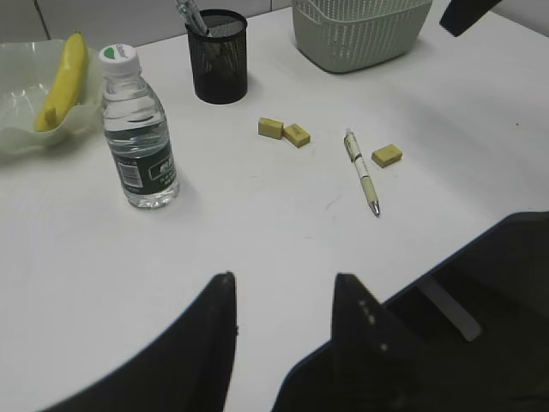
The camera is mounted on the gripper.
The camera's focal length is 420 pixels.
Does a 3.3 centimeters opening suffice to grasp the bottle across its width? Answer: No.
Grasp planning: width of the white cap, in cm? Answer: 2.9 centimeters.
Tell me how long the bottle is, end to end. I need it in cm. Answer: 16.9 centimeters.
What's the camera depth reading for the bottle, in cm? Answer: 37.8 centimeters.
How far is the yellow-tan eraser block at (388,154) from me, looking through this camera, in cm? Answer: 51.8 centimeters.
